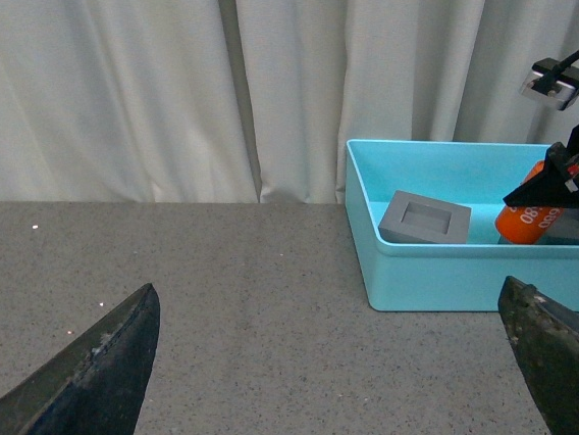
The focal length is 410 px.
From the lens, pixel [31, 89] is about 512 mm away.
The camera's distance to pixel [56, 203] comes out to 612 mm.
Out of the box at [450, 269] and pixel [216, 67], closest to the camera is the box at [450, 269].
With pixel [117, 381] set to zero depth, pixel [100, 211] sits at 520 mm.
